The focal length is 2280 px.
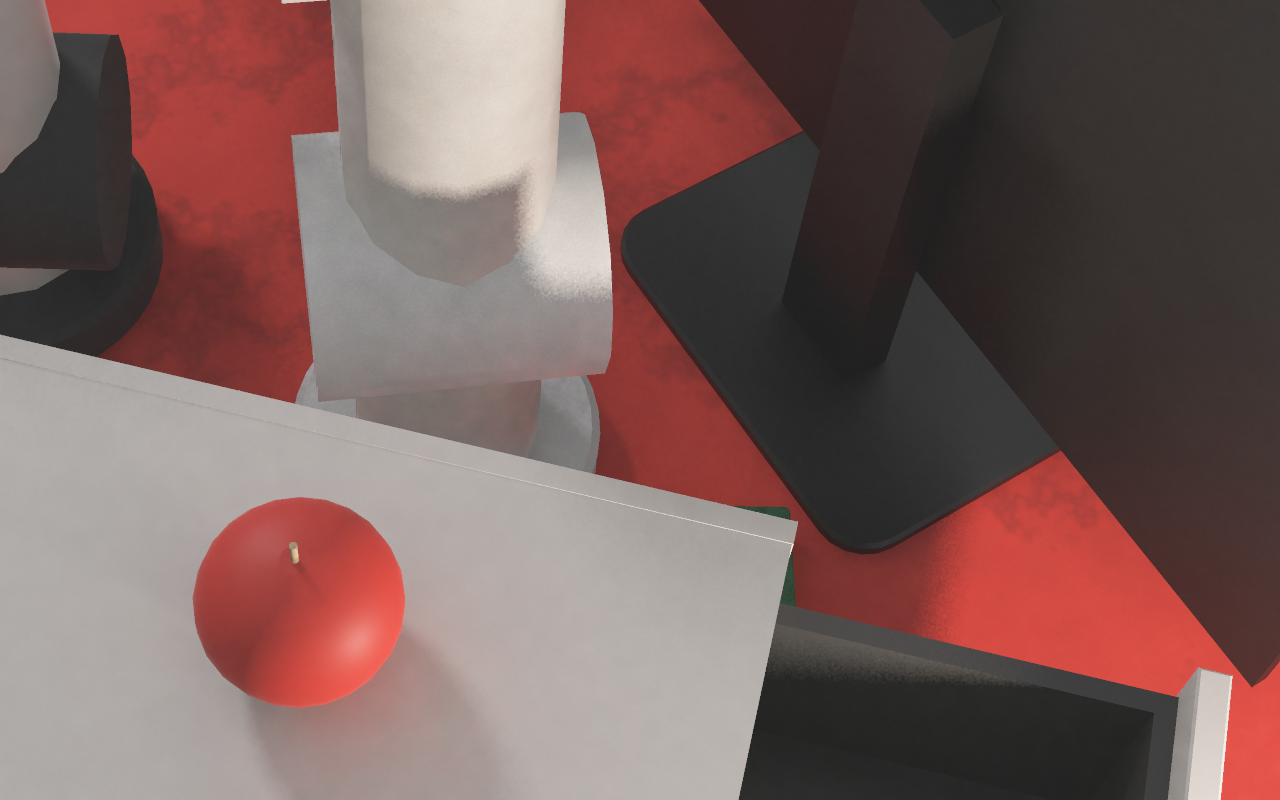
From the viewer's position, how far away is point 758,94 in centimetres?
122.1

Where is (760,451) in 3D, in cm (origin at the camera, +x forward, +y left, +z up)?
(111.0, -5.9, -2.5)

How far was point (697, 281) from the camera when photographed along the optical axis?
3.764 ft

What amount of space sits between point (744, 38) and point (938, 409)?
0.205m

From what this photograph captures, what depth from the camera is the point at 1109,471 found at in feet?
3.258

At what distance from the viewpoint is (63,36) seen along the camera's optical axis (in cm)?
103.0

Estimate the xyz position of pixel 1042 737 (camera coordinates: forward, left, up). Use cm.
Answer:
(83.2, -14.7, -12.3)

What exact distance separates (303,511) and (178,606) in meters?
0.071

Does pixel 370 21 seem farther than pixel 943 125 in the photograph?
No

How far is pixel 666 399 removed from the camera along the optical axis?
1.124m

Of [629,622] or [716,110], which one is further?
[716,110]

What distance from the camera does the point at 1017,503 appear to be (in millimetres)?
1111

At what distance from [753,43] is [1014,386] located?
214 mm

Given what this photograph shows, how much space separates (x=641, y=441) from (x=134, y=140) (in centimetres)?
30.9

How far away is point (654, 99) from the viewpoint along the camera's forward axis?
121.4 cm

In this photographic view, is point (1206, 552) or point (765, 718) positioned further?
point (1206, 552)

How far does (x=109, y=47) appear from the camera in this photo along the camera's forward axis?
40.63 inches
